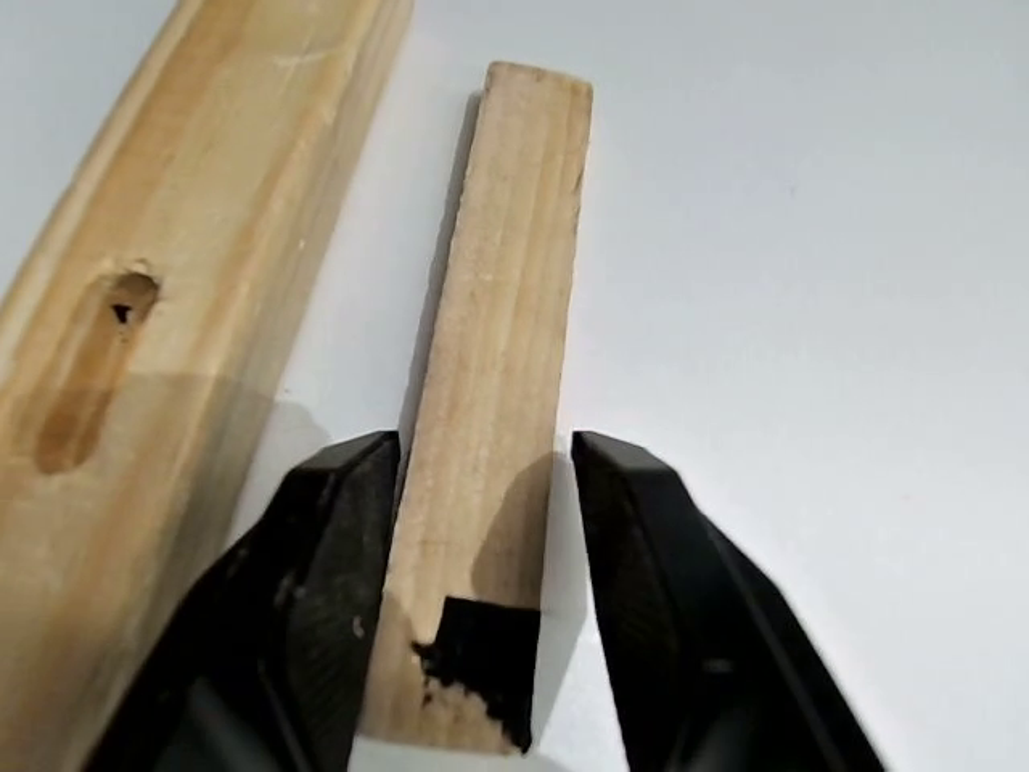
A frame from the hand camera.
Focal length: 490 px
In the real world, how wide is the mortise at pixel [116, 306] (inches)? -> It measures about 0.5 in.
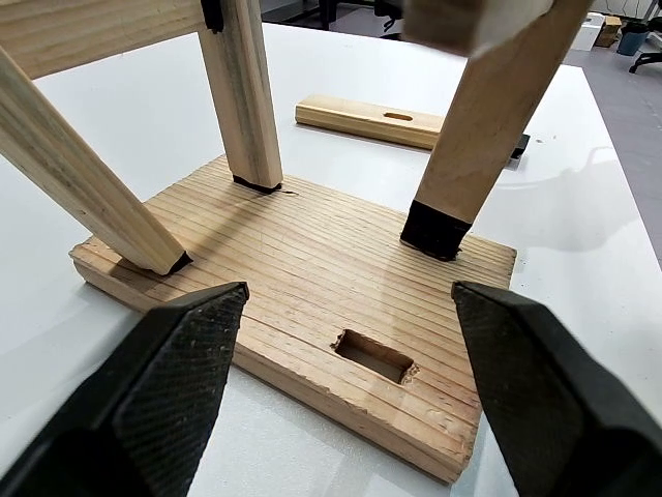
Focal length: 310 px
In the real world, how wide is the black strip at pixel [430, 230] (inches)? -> It measures about 1.4 in.
